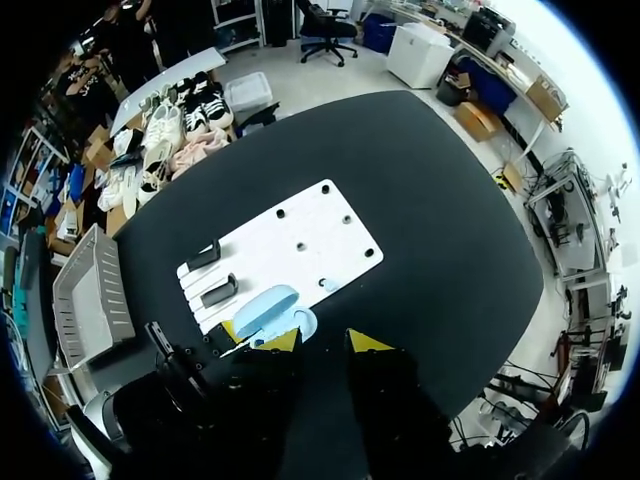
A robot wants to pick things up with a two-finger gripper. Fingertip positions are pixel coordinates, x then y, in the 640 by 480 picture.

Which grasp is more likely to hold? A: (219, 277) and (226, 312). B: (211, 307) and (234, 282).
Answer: A

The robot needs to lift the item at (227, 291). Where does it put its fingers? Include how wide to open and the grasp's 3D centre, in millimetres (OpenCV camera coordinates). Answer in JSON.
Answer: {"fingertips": [[218, 280], [231, 306]], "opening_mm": 43, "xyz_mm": [-144, 61, 278]}

